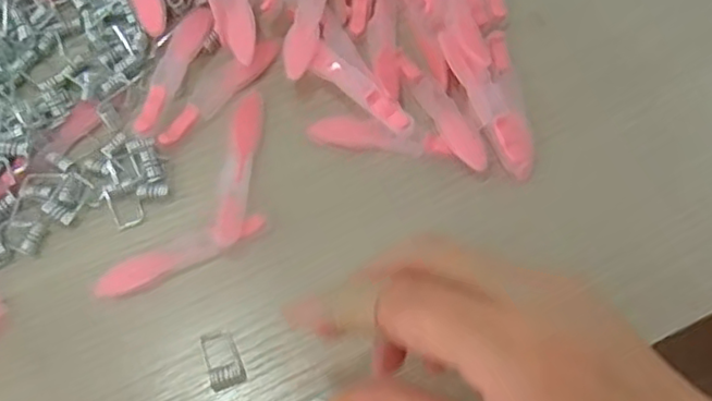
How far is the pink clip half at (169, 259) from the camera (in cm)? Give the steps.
Opposite edges: (94, 290), (264, 224)
True span ≈ 8.0 cm
Span in pixels = √((264 - 94)² + (290 - 224)²) = 182 px
Focal length ≈ 710 px
Depth = focal length · true span / span in pixels = 710 · 8.0 / 182 = 31.2 cm
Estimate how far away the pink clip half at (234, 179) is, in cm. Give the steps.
Opposite edges: (255, 91), (230, 246)
True span ≈ 7.2 cm
Span in pixels = √((255 - 230)² + (246 - 91)²) = 157 px
Depth = focal length · true span / span in pixels = 710 · 7.2 / 157 = 32.6 cm
